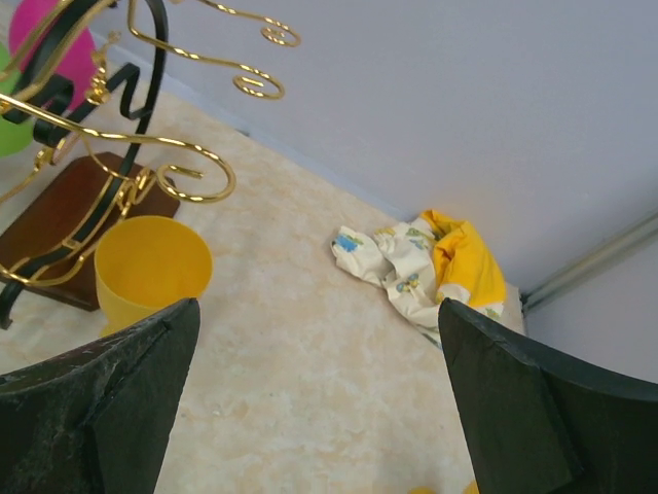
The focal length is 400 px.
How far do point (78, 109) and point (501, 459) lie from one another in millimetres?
341

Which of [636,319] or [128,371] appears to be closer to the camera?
[128,371]

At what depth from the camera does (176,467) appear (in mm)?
371

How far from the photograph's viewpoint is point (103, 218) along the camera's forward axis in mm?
452

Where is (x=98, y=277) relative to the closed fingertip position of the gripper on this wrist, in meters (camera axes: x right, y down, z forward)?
(-0.157, -0.001, 0.129)

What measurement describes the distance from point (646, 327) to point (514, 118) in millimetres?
362

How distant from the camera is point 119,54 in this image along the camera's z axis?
668mm

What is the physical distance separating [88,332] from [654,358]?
0.709 metres

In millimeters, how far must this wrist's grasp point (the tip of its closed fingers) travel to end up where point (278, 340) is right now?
361

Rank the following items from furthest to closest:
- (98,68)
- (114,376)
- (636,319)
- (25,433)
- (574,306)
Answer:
(574,306) > (636,319) > (98,68) > (114,376) > (25,433)

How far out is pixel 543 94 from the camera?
570 mm

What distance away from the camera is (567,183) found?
2.138 ft

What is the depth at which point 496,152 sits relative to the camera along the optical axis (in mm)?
645

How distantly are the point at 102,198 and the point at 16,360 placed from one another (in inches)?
7.49

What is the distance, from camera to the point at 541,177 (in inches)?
25.79

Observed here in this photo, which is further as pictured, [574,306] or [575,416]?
[574,306]

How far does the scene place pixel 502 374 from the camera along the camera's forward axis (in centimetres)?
9.7

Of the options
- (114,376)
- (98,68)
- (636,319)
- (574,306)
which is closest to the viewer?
(114,376)

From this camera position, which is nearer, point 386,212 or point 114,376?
point 114,376

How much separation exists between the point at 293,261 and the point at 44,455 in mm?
511

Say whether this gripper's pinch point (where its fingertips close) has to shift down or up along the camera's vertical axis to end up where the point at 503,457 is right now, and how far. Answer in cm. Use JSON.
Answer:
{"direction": "down", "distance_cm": 3.0}

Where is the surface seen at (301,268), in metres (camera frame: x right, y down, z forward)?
(-0.039, 0.025, 0.578)

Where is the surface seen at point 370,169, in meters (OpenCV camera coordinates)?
(0.074, -0.144, 0.718)

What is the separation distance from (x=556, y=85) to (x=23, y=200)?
69.7 cm

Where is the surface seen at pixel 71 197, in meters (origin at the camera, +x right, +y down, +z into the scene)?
(-0.301, -0.062, 0.467)

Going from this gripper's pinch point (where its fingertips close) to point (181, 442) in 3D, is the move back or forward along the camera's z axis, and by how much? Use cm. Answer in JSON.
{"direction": "forward", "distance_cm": 23.5}

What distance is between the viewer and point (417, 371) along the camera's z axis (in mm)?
563
